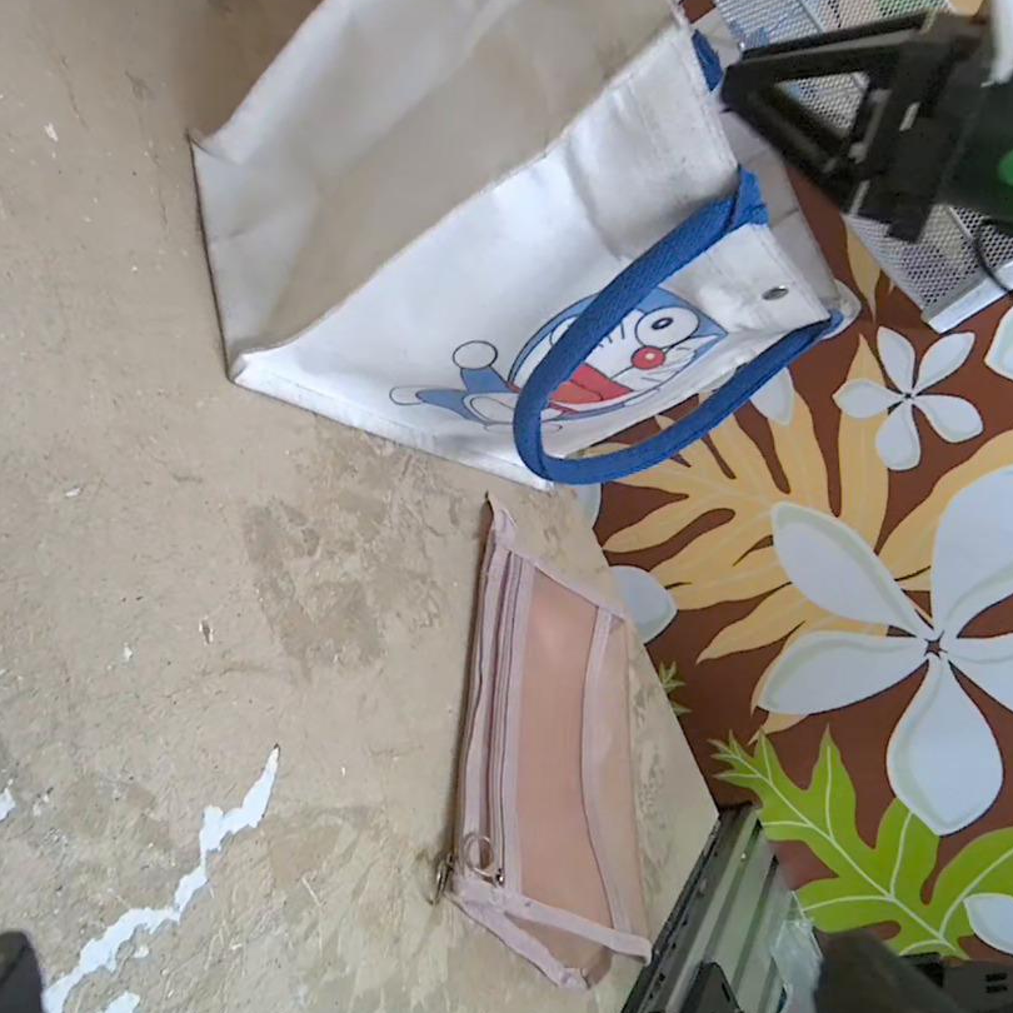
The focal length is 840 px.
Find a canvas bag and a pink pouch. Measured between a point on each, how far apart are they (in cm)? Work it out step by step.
Canvas bag: at (500, 264), depth: about 38.2 cm
Pink pouch: at (543, 858), depth: about 40.9 cm
Difference in the image plane: about 26.4 cm
Depth difference = 40.9 - 38.2 = 2.7 cm
Distance = sqrt(difference in the image plane^2 + depth difference^2) = sqrt(26.4^2 + 2.7^2) = 26.5 cm
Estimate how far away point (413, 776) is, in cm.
39.2
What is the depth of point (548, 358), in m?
0.403
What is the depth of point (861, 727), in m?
0.666
